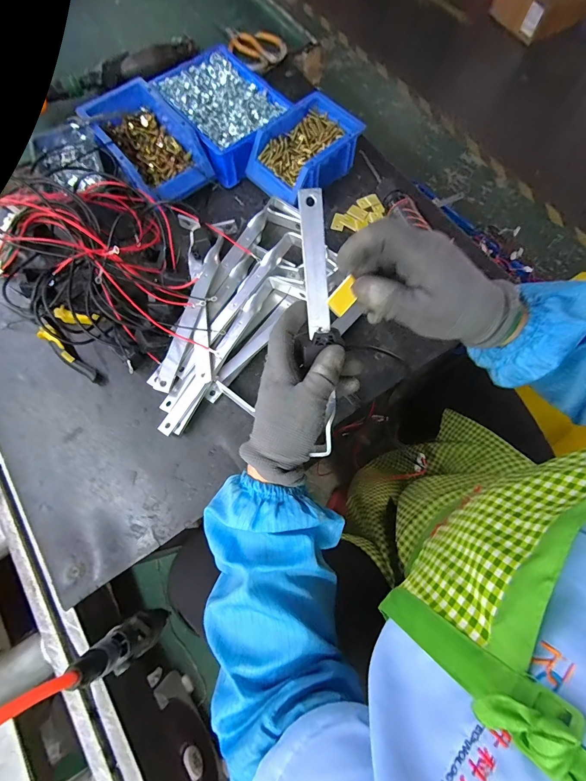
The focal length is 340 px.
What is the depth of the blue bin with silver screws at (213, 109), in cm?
55.5
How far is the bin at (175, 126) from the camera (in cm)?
52.7
